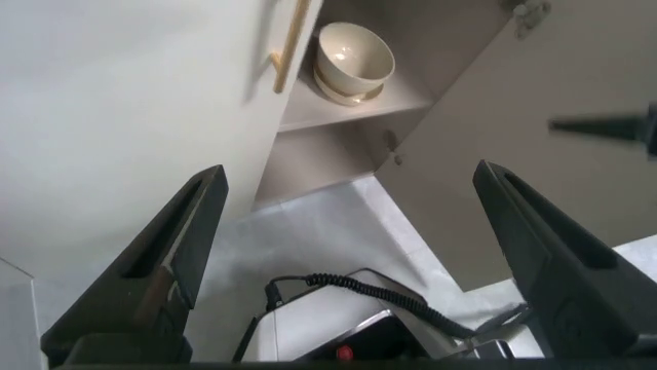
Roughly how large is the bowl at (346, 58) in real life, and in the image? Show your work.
True span ≈ 13.9 cm
Edges: (316, 55), (395, 65)
Apparent span = √((395 - 316)² + (65 - 55)²) = 80 px
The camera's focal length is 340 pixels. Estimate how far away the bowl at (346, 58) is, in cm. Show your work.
Distance = focal length × true span / apparent span = 340 × 13.9 / 80 = 59.1 cm
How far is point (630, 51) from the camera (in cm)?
40.6
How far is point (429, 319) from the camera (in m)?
0.66
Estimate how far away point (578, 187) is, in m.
0.52
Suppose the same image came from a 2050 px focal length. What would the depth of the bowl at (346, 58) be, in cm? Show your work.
Distance = focal length × true span / apparent span = 2050 × 13.9 / 80 = 356.2 cm
